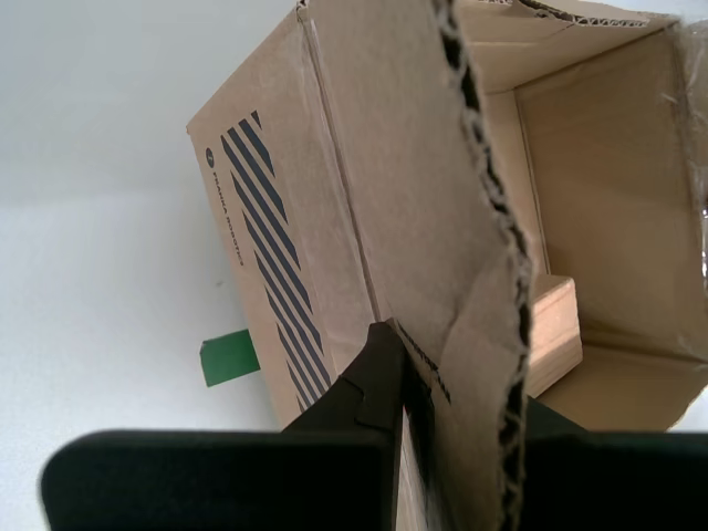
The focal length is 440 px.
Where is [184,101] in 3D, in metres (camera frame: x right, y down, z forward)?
(-0.085, -0.080, 0.205)

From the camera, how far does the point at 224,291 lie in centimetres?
22.7

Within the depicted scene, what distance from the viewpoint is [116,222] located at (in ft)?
0.64

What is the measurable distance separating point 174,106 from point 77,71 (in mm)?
38

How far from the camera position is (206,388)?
22.7 cm

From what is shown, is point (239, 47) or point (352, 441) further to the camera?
point (239, 47)

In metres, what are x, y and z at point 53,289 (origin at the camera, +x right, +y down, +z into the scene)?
(-0.131, 0.008, 0.183)

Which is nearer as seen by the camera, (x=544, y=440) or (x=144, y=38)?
(x=544, y=440)

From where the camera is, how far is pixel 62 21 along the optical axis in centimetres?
17.5

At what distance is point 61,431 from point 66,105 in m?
0.14

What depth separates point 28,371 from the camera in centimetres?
18.1

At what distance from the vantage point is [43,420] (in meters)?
0.19

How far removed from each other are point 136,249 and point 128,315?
0.03 metres

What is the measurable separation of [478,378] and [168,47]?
0.21 m

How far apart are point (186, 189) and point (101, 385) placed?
0.10 metres

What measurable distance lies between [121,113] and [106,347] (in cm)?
10.5

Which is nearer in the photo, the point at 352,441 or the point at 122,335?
the point at 352,441

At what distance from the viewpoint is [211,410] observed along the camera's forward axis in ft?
0.75

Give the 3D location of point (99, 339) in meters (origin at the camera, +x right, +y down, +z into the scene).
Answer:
(-0.119, 0.030, 0.195)

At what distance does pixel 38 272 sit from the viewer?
17.9 cm

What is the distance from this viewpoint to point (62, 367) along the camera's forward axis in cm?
18.8
